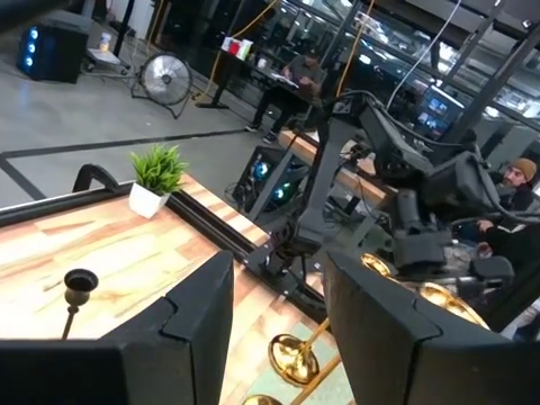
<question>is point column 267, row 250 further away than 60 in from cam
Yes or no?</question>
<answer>No.</answer>
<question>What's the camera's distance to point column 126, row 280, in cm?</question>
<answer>Point column 126, row 280 sits about 63.5 cm away.</answer>
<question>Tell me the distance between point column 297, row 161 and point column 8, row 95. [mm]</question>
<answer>The distance is about 2594 mm.</answer>
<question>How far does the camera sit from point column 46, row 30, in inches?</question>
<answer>133.2 in or so.</answer>
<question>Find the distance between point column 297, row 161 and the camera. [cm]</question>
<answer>Point column 297, row 161 sits about 252.4 cm away.</answer>
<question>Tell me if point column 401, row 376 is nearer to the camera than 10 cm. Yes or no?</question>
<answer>Yes.</answer>
